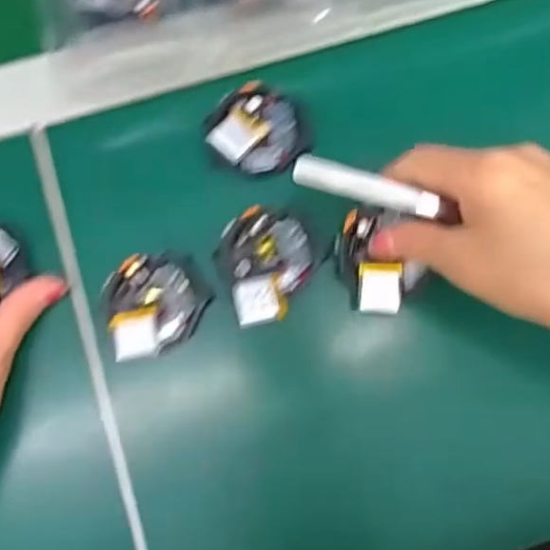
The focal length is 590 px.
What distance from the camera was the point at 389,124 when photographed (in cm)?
37.4

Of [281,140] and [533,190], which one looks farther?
[281,140]

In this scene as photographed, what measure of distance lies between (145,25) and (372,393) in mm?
384

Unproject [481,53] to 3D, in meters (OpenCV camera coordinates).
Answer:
(0.124, -0.134, 0.356)

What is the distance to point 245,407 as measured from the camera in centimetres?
55.6

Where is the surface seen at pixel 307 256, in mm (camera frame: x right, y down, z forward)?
(17, -10, 308)

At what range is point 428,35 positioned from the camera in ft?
1.16

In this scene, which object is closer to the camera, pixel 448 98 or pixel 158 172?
pixel 158 172

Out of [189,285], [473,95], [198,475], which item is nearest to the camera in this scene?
[189,285]

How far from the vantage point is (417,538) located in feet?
1.72

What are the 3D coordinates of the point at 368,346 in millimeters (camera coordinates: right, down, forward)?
(88, 68, 561)

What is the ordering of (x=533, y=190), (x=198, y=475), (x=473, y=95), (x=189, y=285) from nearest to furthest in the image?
1. (x=533, y=190)
2. (x=189, y=285)
3. (x=473, y=95)
4. (x=198, y=475)

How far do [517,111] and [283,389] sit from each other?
32.2cm

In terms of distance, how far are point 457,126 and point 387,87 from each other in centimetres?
5.1

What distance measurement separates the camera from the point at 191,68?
0.31 metres

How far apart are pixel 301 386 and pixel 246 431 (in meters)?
0.07

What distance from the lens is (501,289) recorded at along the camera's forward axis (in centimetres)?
23.5

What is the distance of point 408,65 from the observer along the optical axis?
36.0 centimetres

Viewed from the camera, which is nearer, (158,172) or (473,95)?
(158,172)

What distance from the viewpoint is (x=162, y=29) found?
30.9 cm

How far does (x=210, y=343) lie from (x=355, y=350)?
0.451 ft

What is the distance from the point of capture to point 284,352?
1.858 ft

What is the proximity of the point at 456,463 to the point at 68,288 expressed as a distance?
386mm
